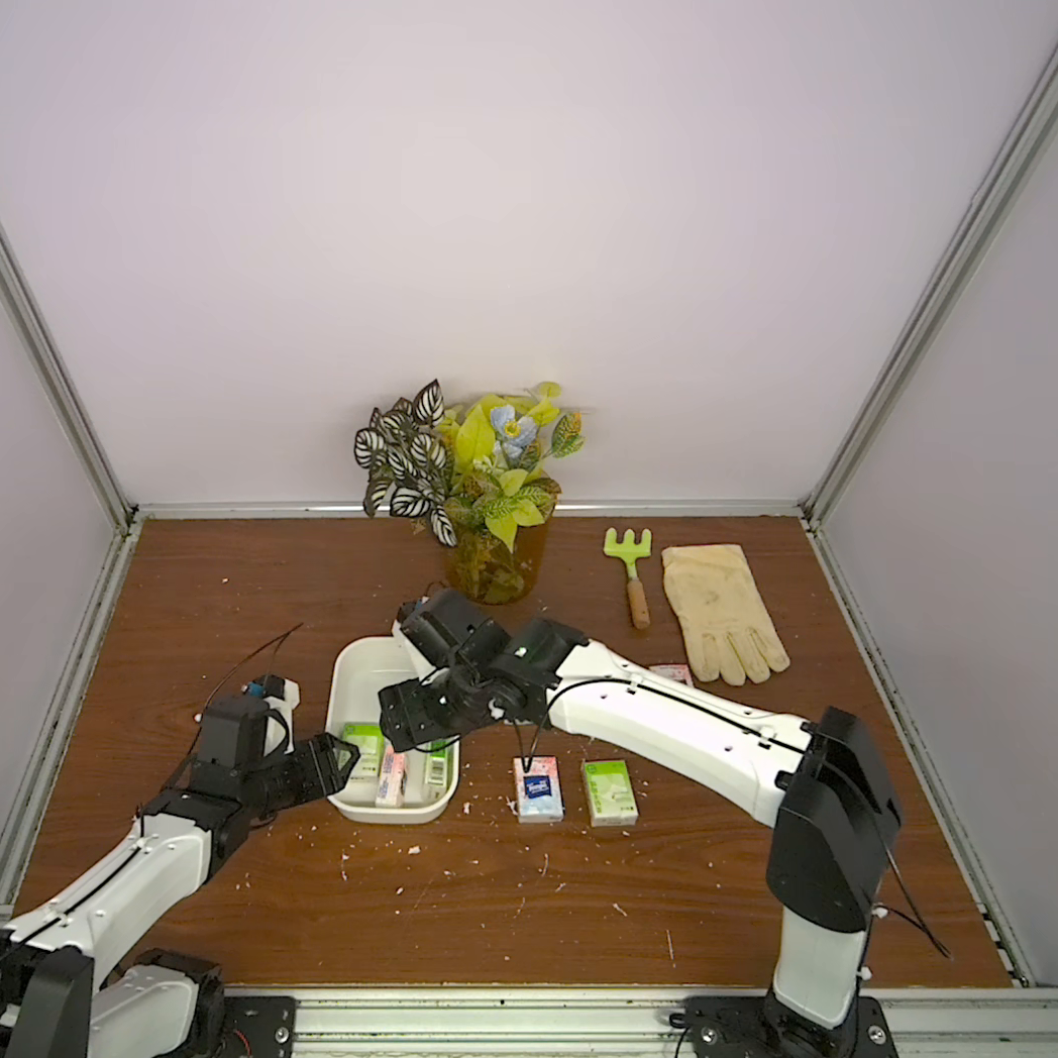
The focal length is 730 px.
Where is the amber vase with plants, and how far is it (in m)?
(479, 467), 0.984 m
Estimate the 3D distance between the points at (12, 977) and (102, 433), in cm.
89.1
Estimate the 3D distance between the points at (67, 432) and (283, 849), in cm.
69.8
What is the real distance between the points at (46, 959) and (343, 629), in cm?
68.4
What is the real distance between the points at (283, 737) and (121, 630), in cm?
47.9
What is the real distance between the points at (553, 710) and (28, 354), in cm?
87.5
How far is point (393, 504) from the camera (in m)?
0.949
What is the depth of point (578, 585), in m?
1.141
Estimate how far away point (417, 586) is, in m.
1.139
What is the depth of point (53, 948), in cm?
44.9
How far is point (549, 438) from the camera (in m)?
0.995
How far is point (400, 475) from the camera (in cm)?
92.9
